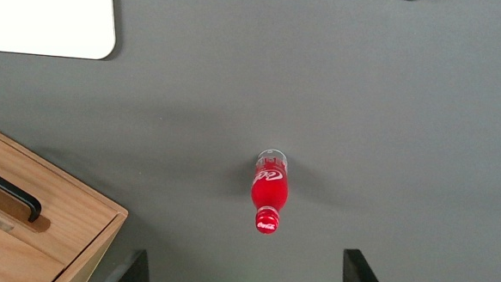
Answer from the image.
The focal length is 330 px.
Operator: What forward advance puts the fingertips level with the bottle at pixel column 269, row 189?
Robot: about 28.2 centimeters
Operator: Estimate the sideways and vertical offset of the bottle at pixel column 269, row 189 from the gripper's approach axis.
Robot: 1.7 centimeters right, 4.6 centimeters down
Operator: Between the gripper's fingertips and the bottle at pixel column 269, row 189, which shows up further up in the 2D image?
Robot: the bottle at pixel column 269, row 189
